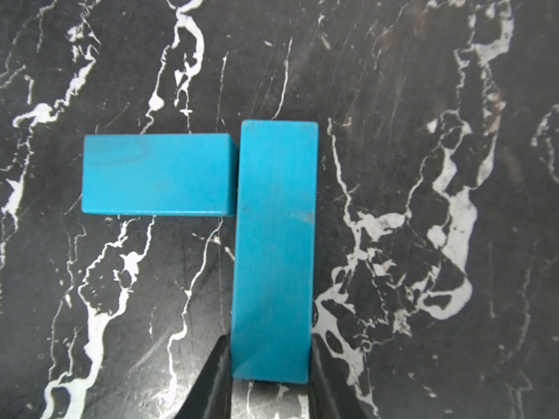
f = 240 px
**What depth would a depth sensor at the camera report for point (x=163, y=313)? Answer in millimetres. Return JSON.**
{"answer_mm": 98}

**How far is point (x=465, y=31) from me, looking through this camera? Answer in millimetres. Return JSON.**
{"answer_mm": 102}

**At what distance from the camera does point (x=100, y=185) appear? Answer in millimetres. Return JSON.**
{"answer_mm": 87}

